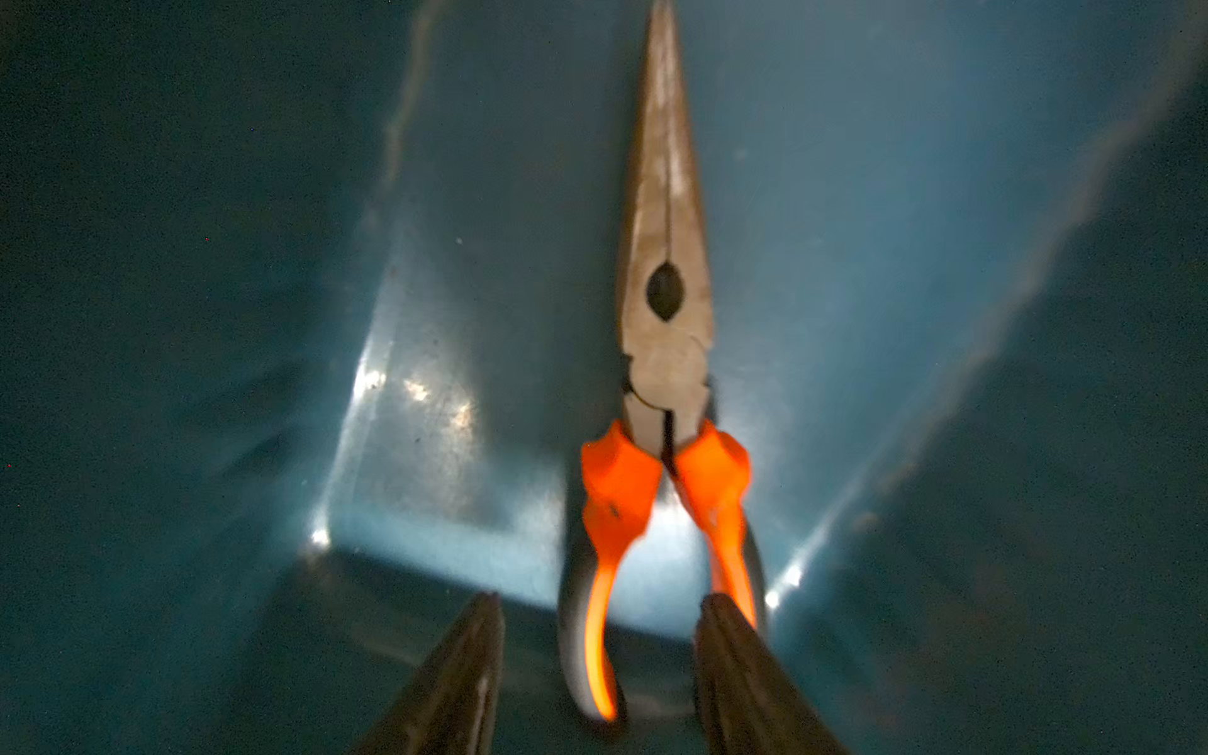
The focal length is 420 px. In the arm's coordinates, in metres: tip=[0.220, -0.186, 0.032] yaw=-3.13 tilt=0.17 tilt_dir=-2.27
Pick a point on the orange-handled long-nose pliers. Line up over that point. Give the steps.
Orange-handled long-nose pliers: at (664, 433)
Where the gripper would land: (600, 592)
Offset right in the image ≈ 0.014 m
Offset up in the image ≈ 0.037 m
Image right, in the arm's axes = (cos(yaw), sin(yaw)) = (cos(-3.13), sin(-3.13)) = (-1.000, -0.012)
Image up, in the arm's axes = (-sin(yaw), cos(yaw)) = (0.012, -1.000)
Move = offset right × image right + offset up × image up = 0.014 × (-1.000, -0.012) + 0.037 × (0.012, -1.000) = (-0.014, -0.037) m
New position = tip + move = (0.220, -0.186) + (-0.014, -0.037) = (0.206, -0.223) m
Length of the move = √((-0.014)² + (-0.037)²) = 0.040 m
Lined up before moving (within 0.02 m)? 0.040 ≥ 0.02, so no
